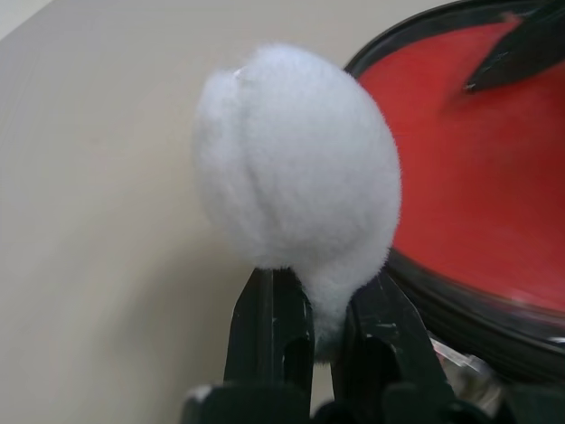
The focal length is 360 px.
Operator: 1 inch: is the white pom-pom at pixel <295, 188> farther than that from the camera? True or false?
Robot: True.
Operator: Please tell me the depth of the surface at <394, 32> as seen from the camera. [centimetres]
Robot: 16.2 centimetres.
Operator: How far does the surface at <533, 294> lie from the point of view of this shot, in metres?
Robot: 0.089 metres.
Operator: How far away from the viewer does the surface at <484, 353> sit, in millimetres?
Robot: 85 millimetres.
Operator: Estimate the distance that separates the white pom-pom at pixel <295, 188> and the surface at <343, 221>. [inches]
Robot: 0.4 inches.
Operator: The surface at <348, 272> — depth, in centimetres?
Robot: 6.5 centimetres.
